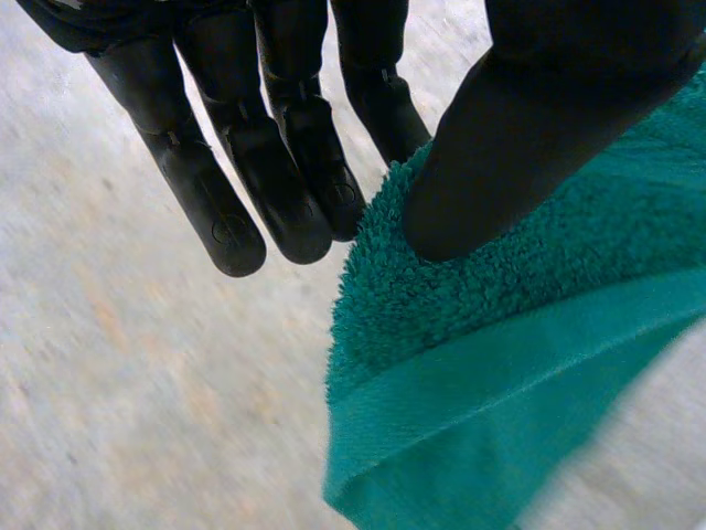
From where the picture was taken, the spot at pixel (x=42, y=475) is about 0.451 meters away.
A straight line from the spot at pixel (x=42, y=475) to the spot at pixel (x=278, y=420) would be 0.249 meters long.
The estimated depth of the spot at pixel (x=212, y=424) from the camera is 0.481 meters.
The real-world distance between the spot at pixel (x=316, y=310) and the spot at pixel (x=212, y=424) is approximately 0.172 meters.
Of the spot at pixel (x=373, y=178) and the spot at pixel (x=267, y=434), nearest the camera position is the spot at pixel (x=267, y=434).
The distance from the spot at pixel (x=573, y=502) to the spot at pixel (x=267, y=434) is 0.358 meters.
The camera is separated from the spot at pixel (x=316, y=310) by 0.527 meters.
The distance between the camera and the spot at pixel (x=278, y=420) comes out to 0.488 meters.
